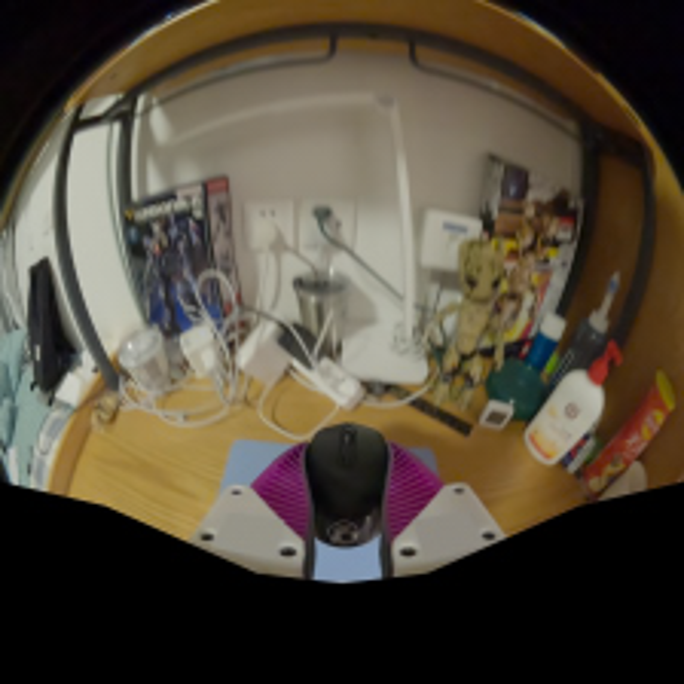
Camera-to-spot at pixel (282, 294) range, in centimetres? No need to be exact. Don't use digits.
forty-nine centimetres
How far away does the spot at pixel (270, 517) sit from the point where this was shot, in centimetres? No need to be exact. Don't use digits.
eight centimetres
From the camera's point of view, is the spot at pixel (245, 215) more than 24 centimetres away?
yes
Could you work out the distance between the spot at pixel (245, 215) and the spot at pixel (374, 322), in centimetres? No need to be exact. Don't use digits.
thirty-one centimetres
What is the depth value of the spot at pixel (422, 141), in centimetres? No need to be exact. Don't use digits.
thirty-one centimetres
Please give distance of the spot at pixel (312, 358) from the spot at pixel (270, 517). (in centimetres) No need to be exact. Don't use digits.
twenty-eight centimetres
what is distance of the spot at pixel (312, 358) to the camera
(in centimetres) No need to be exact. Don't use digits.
thirty-six centimetres
